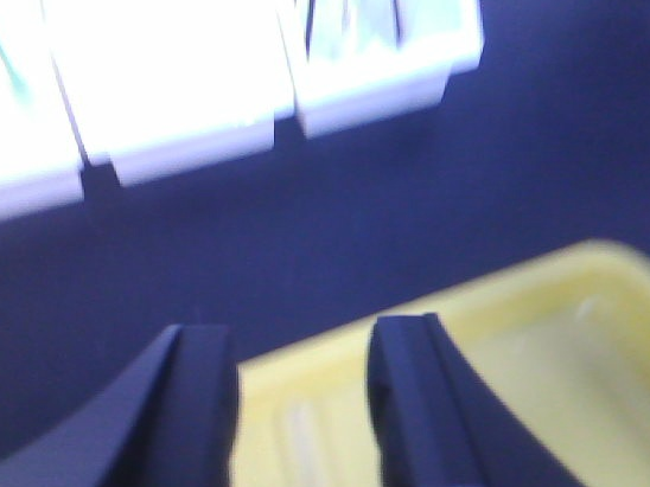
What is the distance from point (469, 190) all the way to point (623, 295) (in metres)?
0.13

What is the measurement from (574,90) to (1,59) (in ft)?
1.60

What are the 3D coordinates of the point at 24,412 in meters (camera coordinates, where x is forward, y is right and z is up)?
(0.359, -0.184, -0.103)

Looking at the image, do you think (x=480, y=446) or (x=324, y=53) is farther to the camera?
(x=324, y=53)

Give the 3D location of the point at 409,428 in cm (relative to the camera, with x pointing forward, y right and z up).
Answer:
(8.3, 1.2, -2.5)

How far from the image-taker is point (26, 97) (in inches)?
17.96

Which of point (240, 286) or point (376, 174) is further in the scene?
point (376, 174)

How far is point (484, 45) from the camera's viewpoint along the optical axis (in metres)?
0.58

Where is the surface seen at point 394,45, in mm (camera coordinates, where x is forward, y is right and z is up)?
(559, 67, 191)

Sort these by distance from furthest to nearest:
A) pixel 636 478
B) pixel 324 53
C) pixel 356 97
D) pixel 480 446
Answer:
pixel 324 53 > pixel 356 97 > pixel 636 478 > pixel 480 446

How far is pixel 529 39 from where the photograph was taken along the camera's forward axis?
583 millimetres

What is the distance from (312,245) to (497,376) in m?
0.15

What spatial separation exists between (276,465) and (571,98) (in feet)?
1.33

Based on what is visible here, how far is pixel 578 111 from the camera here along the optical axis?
52.4 centimetres

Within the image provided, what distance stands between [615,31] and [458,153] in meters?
0.24

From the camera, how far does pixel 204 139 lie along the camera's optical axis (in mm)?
451

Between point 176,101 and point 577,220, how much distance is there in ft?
1.03

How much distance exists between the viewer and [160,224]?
444 millimetres

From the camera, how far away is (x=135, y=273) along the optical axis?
0.42m

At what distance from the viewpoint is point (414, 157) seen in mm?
489

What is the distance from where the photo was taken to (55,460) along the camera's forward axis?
0.07 meters

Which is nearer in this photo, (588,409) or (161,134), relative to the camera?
(588,409)

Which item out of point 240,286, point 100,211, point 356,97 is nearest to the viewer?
point 240,286
